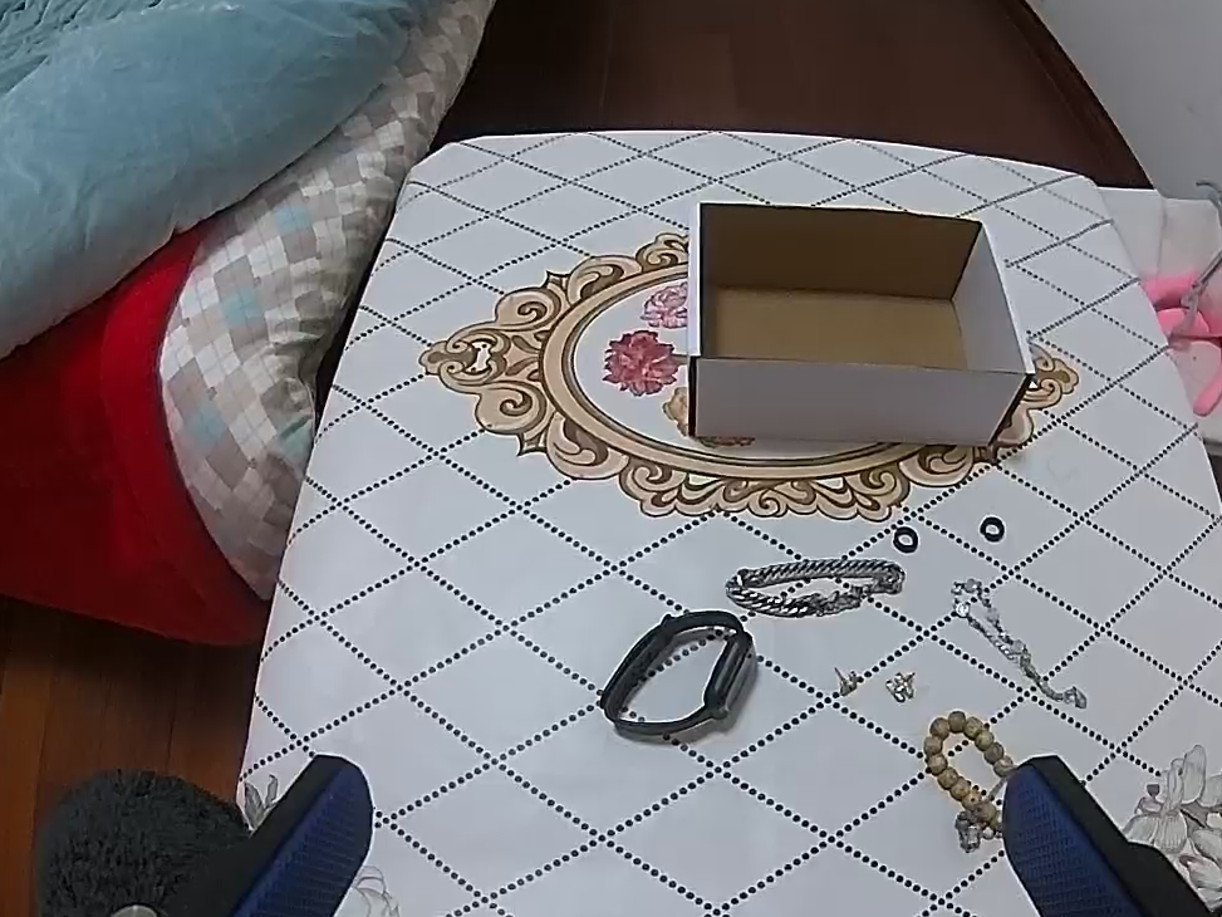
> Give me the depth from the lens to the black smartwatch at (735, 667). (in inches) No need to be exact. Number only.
14
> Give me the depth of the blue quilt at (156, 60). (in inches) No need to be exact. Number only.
15
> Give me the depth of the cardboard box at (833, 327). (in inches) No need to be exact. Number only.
18
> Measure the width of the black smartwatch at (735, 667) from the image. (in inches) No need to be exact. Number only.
2
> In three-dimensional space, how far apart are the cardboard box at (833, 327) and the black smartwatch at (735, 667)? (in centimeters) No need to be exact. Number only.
23
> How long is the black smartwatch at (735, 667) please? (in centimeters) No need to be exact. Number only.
8
